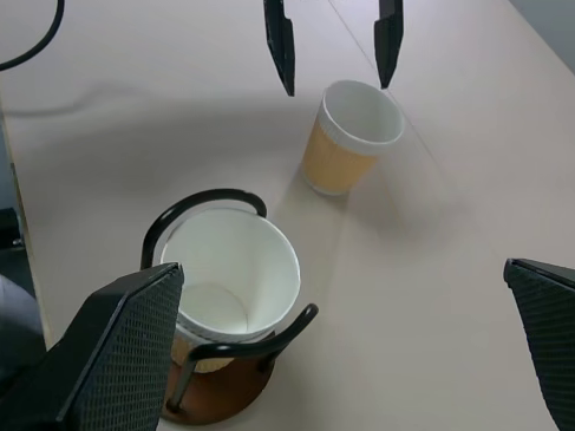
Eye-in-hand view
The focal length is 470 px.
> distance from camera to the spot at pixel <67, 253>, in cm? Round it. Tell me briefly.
Estimated at 33 cm.
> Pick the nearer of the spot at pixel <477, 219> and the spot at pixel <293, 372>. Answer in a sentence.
The spot at pixel <293, 372> sits closer.
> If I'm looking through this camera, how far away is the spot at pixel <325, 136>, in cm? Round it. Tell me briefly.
About 39 cm.
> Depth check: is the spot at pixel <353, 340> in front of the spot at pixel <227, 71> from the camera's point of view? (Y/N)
Y
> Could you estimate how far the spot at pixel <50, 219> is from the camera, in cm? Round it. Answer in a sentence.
I'd say 34 cm.
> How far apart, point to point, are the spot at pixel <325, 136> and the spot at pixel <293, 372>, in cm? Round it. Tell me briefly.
approx 19 cm
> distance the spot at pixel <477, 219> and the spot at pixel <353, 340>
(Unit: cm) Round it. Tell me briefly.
21 cm
